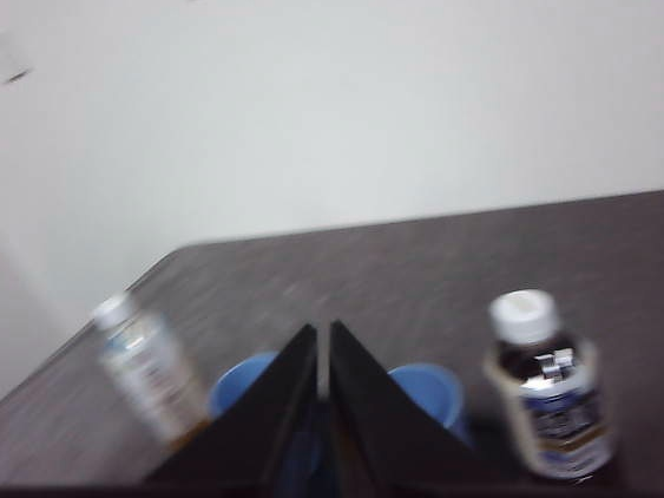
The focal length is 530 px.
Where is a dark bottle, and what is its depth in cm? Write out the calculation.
Location: (545, 392)
Opposite edges: (500, 395), (598, 376)
Span in the image = sqrt((598 - 500)^2 + (395 - 376)^2) = 100 px
Actual span ≈ 5.6 cm
Depth = focal length * actual span / span in the image = 530 * 5.6 / 100 = 29.7 cm
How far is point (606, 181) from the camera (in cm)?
75.6
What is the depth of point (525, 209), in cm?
80.9
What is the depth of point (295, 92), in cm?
88.8
